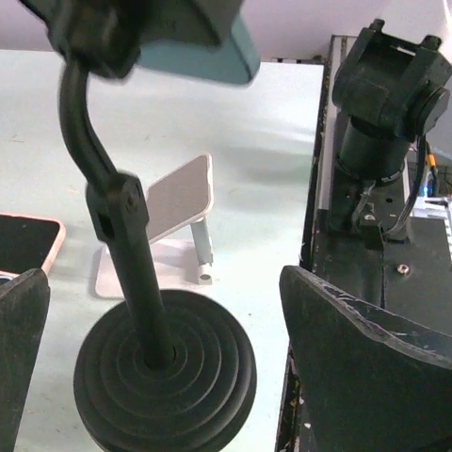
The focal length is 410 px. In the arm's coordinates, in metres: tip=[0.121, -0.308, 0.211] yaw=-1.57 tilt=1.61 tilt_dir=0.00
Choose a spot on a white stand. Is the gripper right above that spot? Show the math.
White stand: at (182, 192)
Where the gripper would land: (192, 431)
Gap right in the picture ≈ 0.004 m
Gap up in the picture ≈ 0.141 m
Picture right, in the arm's axes = (cos(yaw), sin(yaw)) = (cos(-1.57), sin(-1.57)) = (0.001, -1.000)
Picture up, in the arm's axes = (-sin(yaw), cos(yaw)) = (1.000, 0.001)
Move = gap right * picture right + gap up * picture up = 0.004 * (0.001, -1.000) + 0.141 * (1.000, 0.001) = (0.141, -0.004) m
Target = tip + move = (0.121, -0.308) + (0.141, -0.004) = (0.262, -0.312) m
Distance to move = sqrt(0.141^2 + (-0.004)^2) = 0.141 m
Lined up (within 0.02 m)? 0.141 >= 0.02, so no
